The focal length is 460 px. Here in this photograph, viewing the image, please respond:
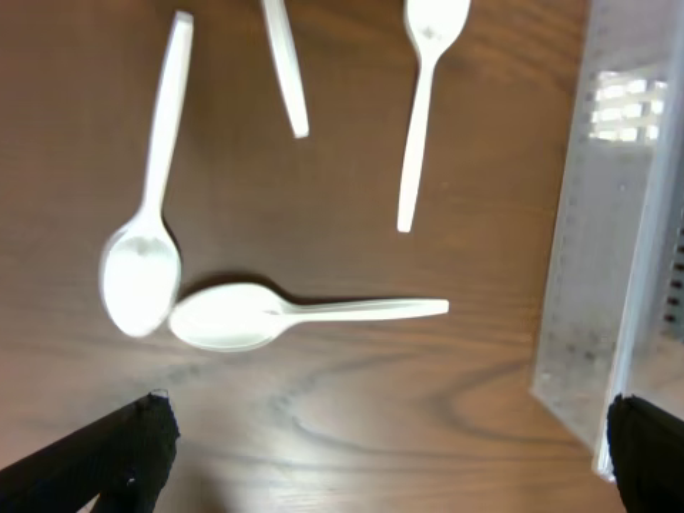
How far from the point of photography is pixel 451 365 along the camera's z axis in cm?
31.5

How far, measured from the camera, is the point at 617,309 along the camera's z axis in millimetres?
240

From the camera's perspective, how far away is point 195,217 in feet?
0.86

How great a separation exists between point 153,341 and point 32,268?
6.9cm

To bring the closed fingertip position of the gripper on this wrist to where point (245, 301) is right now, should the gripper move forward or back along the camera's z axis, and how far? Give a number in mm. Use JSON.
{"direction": "forward", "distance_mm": 178}

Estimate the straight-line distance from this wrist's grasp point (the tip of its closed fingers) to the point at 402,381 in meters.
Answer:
0.22

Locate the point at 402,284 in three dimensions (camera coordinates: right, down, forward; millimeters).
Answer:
(39, 18, 296)

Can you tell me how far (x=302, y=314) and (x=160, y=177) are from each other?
10.9 centimetres

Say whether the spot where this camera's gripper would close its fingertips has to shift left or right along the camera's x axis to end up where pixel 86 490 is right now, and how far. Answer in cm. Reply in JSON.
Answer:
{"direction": "left", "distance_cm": 4.7}

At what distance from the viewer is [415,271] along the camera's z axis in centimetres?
29.6

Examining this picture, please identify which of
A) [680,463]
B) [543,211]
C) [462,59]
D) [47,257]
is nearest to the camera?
[680,463]

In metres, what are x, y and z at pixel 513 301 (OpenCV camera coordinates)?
(0.122, 0.032, 0.317)

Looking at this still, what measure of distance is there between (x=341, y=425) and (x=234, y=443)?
0.219ft

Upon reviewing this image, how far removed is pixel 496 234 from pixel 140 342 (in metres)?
0.23

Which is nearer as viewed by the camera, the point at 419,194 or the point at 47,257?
the point at 47,257

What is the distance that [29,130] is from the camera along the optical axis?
0.24m

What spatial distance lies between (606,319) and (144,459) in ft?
0.81

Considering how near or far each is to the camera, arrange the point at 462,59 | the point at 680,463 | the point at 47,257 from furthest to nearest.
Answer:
the point at 462,59, the point at 47,257, the point at 680,463

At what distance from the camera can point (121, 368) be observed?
0.875 ft

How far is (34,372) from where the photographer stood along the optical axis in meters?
0.26

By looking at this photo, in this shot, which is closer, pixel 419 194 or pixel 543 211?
pixel 419 194

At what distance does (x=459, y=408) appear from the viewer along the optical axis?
32.3cm

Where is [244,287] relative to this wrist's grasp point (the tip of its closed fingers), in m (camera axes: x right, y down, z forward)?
(-0.063, -0.016, 0.176)

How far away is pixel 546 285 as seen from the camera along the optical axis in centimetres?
32.0

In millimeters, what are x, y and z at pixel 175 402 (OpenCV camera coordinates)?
(-95, 85, 277)

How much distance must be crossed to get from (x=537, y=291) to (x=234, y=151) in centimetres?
22.3

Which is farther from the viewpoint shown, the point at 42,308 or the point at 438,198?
the point at 438,198
